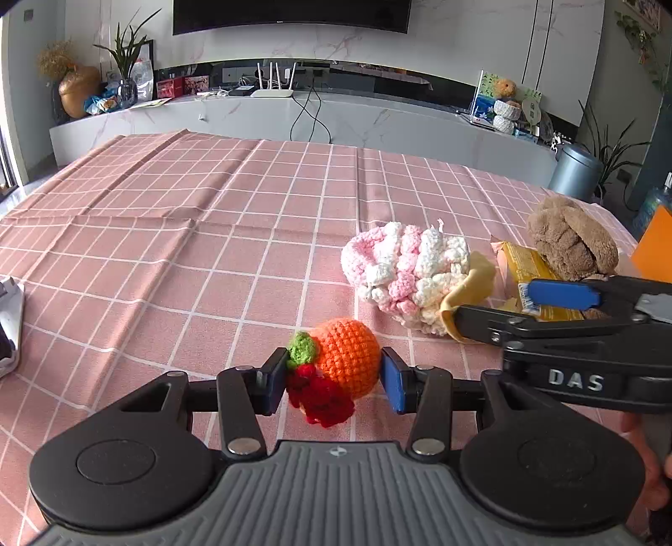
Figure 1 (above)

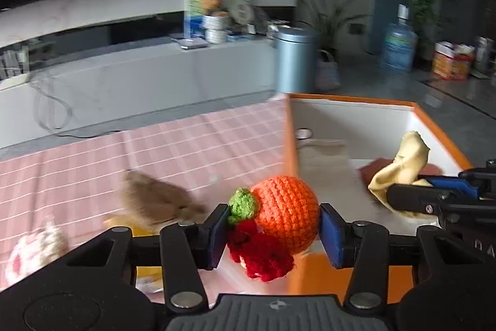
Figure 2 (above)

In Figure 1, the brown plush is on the right.
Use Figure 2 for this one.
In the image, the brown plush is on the left.
